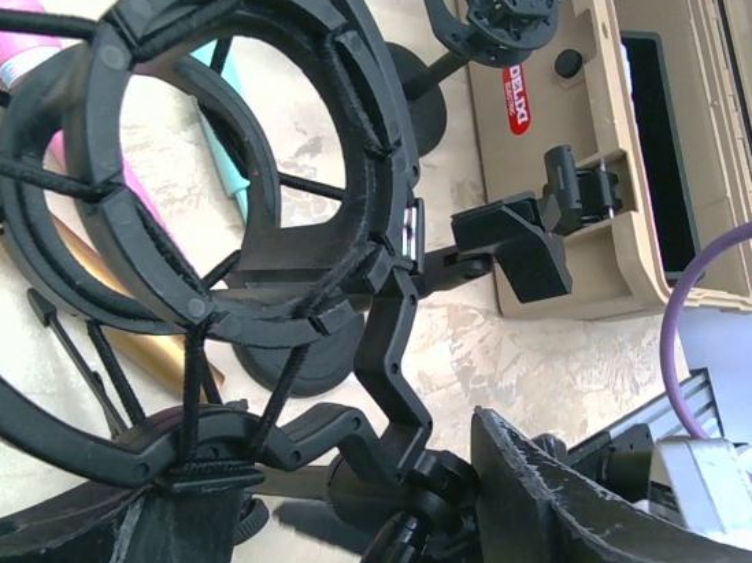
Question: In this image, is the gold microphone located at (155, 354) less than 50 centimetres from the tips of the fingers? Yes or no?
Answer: Yes.

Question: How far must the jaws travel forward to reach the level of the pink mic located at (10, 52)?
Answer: 238 millimetres.

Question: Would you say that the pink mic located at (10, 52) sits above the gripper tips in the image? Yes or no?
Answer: Yes.

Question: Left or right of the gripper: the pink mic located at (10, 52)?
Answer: Left.

